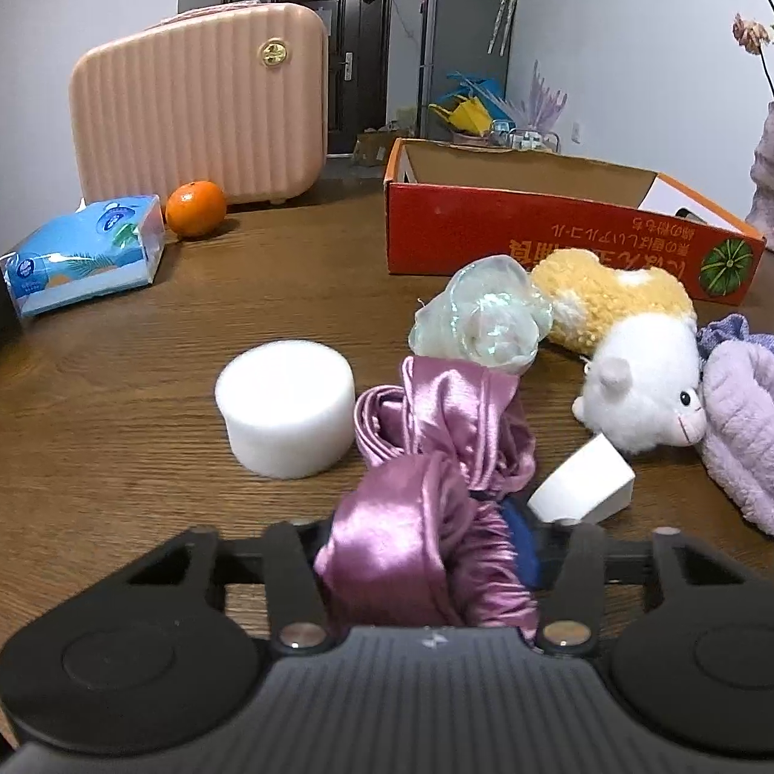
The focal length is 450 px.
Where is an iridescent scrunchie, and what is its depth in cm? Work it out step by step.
Position in the image: (481, 321)
Opposite edges: (431, 299), (551, 323)
Apparent size = sqrt((551 - 431)^2 + (323 - 299)^2) = 122 px
True size ≈ 5.8 cm
Distance = focal length * true size / apparent size = 450 * 5.8 / 122 = 21.4 cm
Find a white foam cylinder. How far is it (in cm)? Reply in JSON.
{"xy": [284, 404], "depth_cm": 17.0}
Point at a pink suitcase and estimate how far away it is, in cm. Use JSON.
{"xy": [196, 102], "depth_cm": 35.3}
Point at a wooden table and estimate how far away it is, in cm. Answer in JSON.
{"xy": [106, 446], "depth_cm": 18.3}
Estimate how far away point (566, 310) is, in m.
0.237
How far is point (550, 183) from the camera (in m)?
0.494
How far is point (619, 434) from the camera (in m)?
0.186
